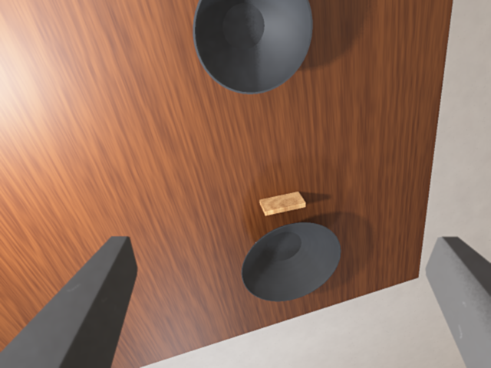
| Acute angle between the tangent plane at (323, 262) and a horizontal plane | 43° |
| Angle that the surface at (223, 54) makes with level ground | 42° |
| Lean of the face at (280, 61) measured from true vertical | 35° |
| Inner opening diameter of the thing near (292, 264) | 157 millimeters |
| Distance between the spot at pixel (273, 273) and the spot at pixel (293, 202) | 147 millimeters |
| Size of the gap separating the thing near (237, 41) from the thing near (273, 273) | 198 millimeters |
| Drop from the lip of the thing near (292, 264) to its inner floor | 43 millimeters |
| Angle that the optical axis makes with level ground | 57° |
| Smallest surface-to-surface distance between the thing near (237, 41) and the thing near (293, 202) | 177 millimeters |
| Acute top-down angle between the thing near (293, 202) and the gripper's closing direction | 5° |
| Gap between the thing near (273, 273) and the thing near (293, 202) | 19 millimeters |
